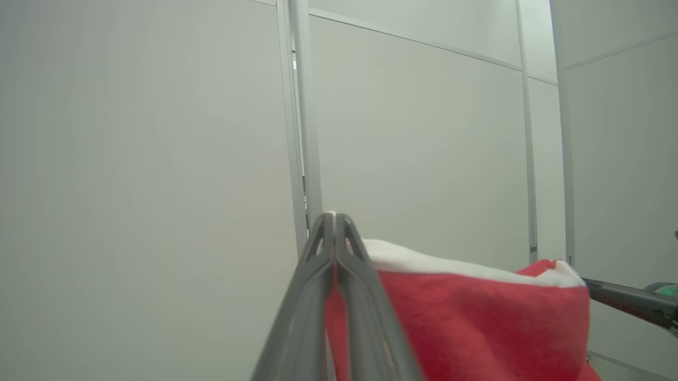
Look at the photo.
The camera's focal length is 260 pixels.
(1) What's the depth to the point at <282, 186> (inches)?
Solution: 23.2 inches.
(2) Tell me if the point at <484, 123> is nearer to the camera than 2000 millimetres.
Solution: Yes.
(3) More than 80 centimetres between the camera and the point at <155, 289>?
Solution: No.
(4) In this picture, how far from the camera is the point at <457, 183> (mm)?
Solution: 876 millimetres.
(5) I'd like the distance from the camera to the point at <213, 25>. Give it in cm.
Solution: 51.0 centimetres.
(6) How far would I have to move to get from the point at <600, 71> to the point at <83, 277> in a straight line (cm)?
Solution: 168.6 centimetres.
